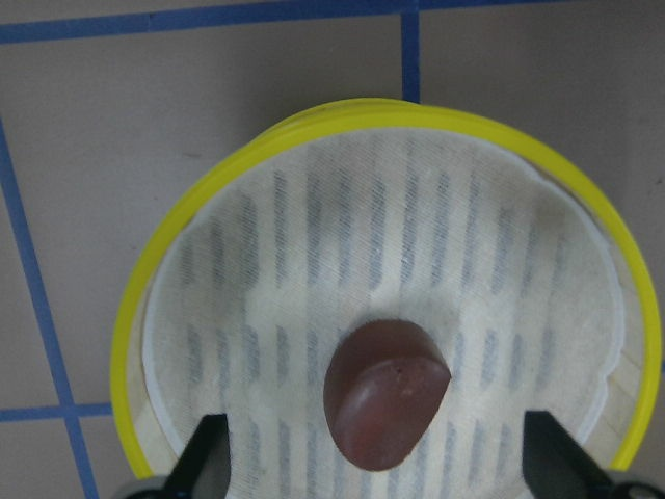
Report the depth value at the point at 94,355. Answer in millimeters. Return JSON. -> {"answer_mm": 319}
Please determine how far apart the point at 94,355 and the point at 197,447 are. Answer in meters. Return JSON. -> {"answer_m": 0.232}
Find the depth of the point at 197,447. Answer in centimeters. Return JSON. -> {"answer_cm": 12.4}
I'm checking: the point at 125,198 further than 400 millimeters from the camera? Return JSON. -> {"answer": false}
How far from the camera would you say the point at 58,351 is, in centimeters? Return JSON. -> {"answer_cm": 31.7}
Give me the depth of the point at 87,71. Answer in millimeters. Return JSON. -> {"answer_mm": 266}
